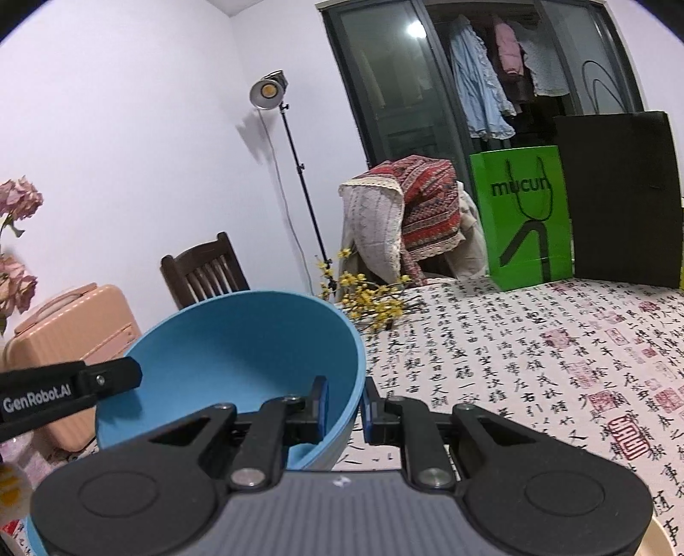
> Estimate the extra distance from the camera to pixel column 546, row 198 compared with the calligraphy tablecloth seen at column 534, row 363.
[a] 13.3 cm [b] 5.1 cm [c] 8.2 cm
a
> What's the z-distance of pixel column 315, row 88 from the camera?
[a] 100.4 cm [b] 166.6 cm
b
> What is the depth value of pixel column 601, row 308?
[a] 123.9 cm [b] 213.6 cm [c] 41.7 cm [d] 71.9 cm
c
